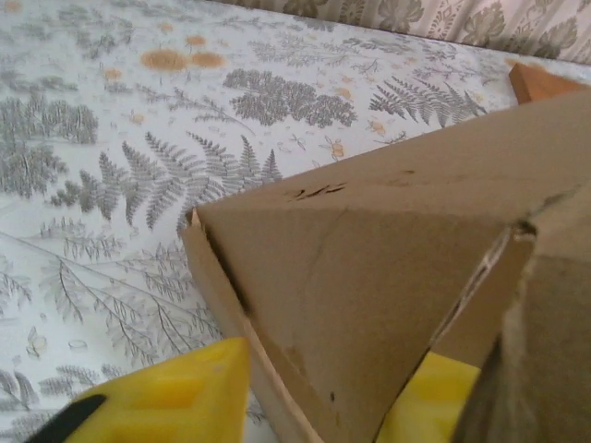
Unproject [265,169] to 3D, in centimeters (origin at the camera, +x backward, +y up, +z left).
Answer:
(-27.6, 4.0, 2.5)

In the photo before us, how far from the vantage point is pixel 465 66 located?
488 millimetres

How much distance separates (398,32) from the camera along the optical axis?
527mm

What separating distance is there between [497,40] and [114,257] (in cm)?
62.8

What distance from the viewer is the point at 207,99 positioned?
317mm

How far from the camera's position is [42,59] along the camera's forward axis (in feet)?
0.995

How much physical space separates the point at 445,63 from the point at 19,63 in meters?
0.474

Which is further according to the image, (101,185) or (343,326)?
(101,185)

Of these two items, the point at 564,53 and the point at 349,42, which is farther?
the point at 564,53

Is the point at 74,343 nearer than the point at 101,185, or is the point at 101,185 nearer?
the point at 74,343

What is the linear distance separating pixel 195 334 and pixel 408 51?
1.497 ft

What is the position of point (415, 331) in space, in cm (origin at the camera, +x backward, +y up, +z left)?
(-6.5, -2.0, -2.1)

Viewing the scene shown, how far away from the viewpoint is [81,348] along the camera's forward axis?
0.171m

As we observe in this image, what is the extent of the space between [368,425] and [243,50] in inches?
15.32

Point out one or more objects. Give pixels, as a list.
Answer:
- box (369, 240)

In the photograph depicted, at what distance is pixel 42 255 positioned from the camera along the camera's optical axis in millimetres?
196

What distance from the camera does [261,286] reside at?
12.2cm

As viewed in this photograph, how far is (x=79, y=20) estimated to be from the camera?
35.5 cm
